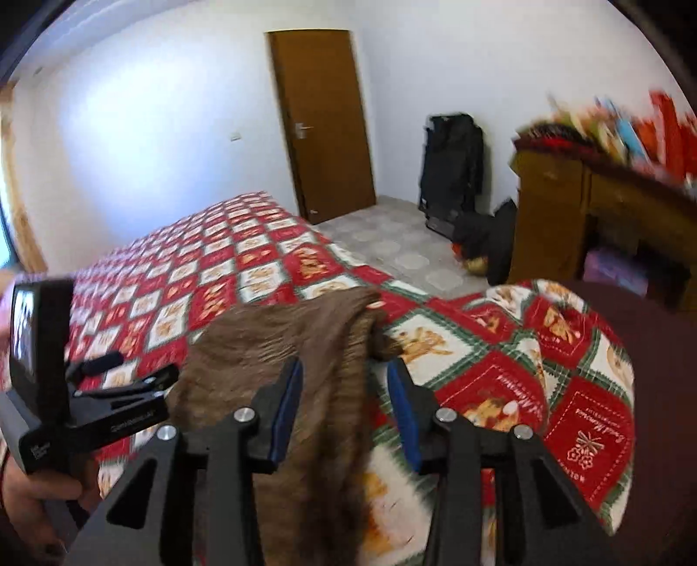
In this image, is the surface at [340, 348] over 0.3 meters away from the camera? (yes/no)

no

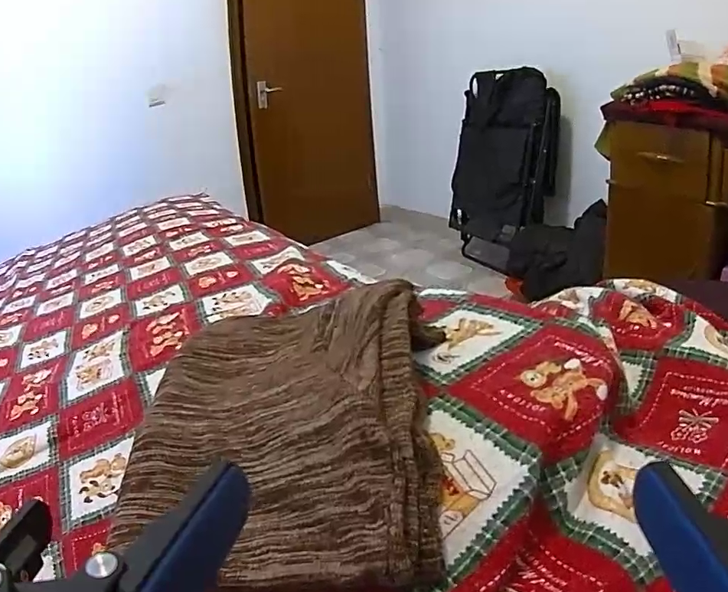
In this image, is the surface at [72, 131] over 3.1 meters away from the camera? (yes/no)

no

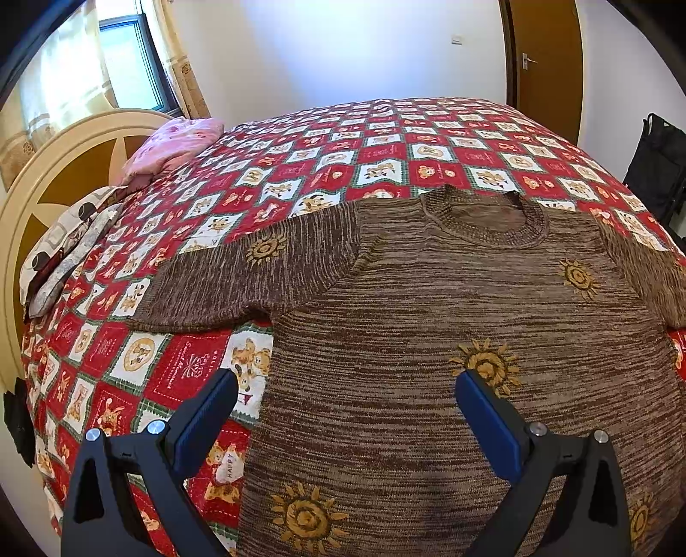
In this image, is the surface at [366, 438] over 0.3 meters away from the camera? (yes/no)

no

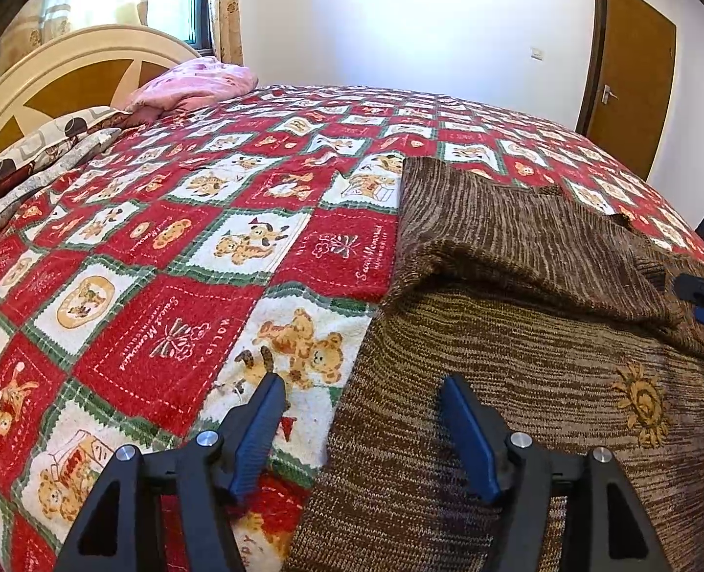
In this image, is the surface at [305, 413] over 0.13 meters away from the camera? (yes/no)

no

